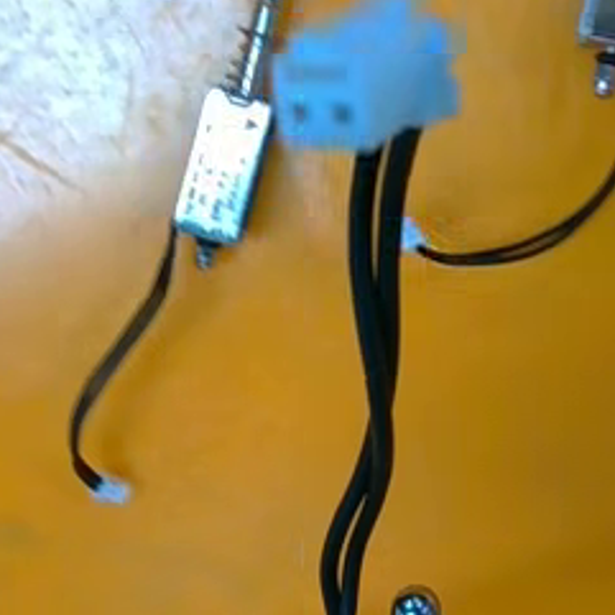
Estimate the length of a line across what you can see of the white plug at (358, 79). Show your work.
Physical size: about 4.2 cm
Endpoints: (276, 116), (453, 37)
Apparent size = sqrt((453 - 276)^2 + (116 - 37)^2) = 194 px
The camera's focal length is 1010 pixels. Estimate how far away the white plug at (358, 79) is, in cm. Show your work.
Depth = focal length * physical size / apparent size = 1010 * 4.2 / 194 = 21.9 cm
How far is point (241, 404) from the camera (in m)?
0.232
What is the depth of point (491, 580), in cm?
24.6
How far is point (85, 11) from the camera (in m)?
0.207
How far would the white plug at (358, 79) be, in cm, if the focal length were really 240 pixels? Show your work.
Depth = focal length * physical size / apparent size = 240 * 4.2 / 194 = 5.2 cm
